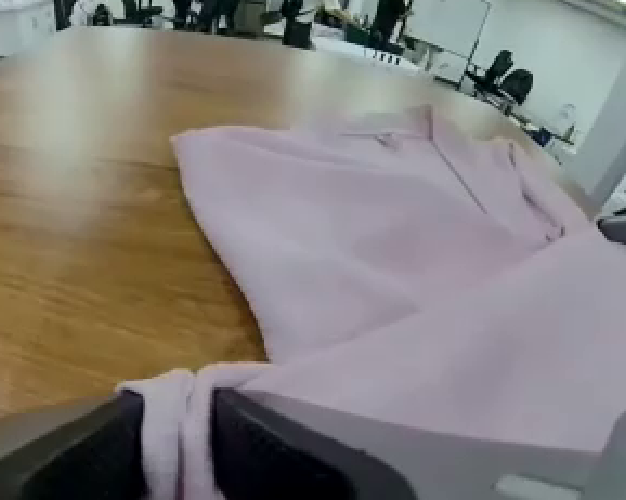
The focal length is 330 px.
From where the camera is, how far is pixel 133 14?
3.81 meters

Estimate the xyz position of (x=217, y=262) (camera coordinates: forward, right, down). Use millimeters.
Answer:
(166, -48, 7)

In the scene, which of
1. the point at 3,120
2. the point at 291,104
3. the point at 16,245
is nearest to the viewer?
the point at 16,245

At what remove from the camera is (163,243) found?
161mm

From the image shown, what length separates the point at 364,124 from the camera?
35.5 centimetres

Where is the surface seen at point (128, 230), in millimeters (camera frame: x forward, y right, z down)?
(157, -98, -10)

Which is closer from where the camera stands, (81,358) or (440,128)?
(81,358)

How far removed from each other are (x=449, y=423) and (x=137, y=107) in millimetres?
333

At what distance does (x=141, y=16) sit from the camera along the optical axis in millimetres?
3883

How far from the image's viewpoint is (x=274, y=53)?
54.0 cm

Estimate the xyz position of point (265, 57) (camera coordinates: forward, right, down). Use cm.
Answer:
(51.0, -6.0, -32.5)

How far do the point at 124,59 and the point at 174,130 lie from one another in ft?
0.80

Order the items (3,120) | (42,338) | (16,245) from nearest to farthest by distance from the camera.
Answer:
(42,338), (16,245), (3,120)

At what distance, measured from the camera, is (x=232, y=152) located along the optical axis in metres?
0.21

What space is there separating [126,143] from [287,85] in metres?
0.27

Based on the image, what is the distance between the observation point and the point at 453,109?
61.2cm

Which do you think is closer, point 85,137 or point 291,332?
point 291,332

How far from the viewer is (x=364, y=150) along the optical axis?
0.31 meters

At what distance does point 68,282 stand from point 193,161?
0.12m

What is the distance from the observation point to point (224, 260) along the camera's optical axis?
0.17 meters

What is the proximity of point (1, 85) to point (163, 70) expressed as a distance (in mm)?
210

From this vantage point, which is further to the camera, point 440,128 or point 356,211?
point 440,128

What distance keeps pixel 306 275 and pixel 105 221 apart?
0.11 meters
